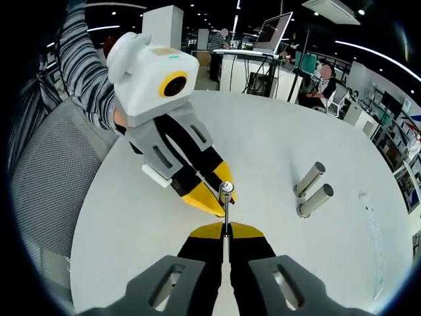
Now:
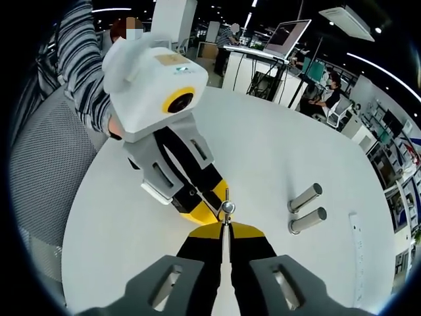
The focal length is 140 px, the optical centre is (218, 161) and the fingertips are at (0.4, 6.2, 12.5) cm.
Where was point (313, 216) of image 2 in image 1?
[320, 195]
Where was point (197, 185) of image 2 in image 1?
[196, 167]
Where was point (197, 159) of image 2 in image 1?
[197, 142]
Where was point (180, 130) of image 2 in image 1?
[179, 117]
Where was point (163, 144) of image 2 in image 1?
[163, 131]
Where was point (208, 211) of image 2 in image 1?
[208, 193]
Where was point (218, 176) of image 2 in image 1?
[219, 157]
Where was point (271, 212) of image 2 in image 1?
[277, 198]
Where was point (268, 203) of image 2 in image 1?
[273, 189]
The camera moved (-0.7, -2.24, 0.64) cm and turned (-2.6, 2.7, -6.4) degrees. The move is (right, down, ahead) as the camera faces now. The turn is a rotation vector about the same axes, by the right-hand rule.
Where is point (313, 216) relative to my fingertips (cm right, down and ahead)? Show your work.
Match in image 1: (320, 195)
Lens distortion: too large to triangulate
Depth by eye ≈ 13.9 cm
Right of the camera ≈ 12.2 cm
Down from the camera ≈ 7.1 cm
Offset = (right, down, depth) - fingertips = (12.2, 7.1, 13.9) - (0.4, 6.2, 12.5) = (11.8, 0.9, 1.4) cm
Between the fingers? no
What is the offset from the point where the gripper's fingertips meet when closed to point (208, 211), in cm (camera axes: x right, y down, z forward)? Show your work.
Match in image 1: (208, 193)
Lens distortion: too large to triangulate
Depth by eye ≈ 13.1 cm
Right of the camera ≈ -1.1 cm
Down from the camera ≈ 4.9 cm
Offset = (right, down, depth) - fingertips = (-1.1, 4.9, 13.1) - (0.4, 6.2, 12.5) = (-1.5, -1.3, 0.6) cm
Between the fingers? maybe
